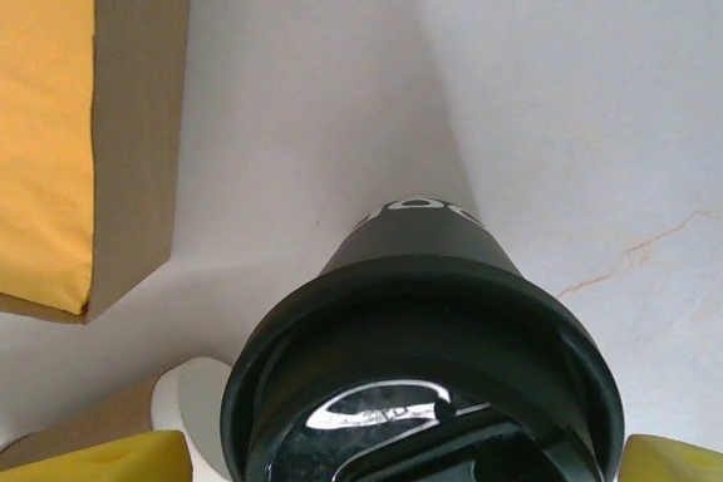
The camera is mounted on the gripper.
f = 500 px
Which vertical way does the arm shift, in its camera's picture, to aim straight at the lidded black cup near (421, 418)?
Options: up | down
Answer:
up
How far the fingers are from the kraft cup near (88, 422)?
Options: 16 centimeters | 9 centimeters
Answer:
16 centimeters
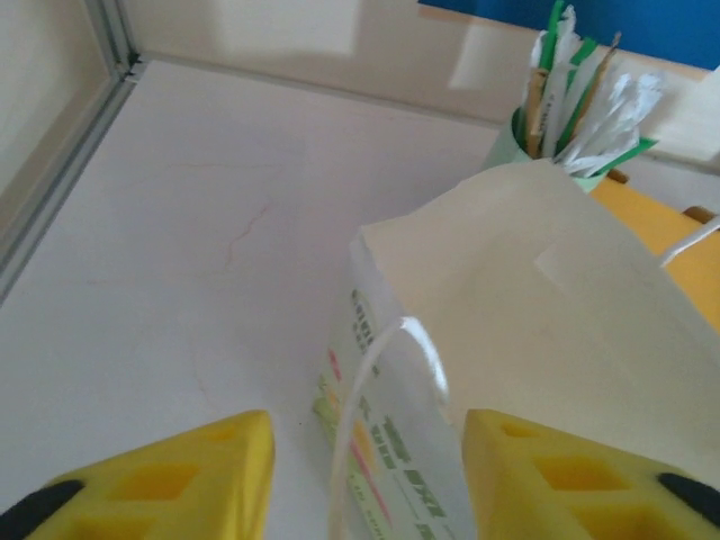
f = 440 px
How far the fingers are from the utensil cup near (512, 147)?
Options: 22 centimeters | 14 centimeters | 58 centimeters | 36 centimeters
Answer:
36 centimeters
